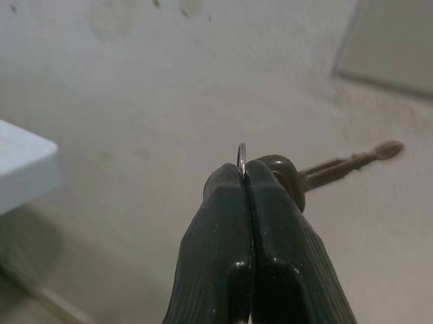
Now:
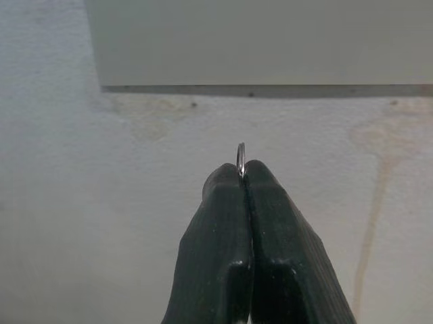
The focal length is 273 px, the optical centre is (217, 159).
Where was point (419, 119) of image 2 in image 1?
out of view
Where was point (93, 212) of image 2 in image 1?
hidden
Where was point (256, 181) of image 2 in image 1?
on the gripper
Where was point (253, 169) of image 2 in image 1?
on the gripper
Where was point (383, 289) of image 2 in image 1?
out of view
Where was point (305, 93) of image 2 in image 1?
out of view
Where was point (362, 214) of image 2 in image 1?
out of view
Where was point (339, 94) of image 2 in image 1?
out of view
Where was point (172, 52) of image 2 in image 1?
out of view
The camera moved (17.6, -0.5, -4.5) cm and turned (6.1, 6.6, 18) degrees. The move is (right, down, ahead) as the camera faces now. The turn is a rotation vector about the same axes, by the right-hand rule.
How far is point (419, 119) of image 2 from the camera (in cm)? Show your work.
In image 1: out of view, so can't triangulate
Depth by eye ≈ 22.6 cm
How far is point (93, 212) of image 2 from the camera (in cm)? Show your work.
In image 1: hidden, so can't triangulate
Depth by eye ≈ 35.8 cm
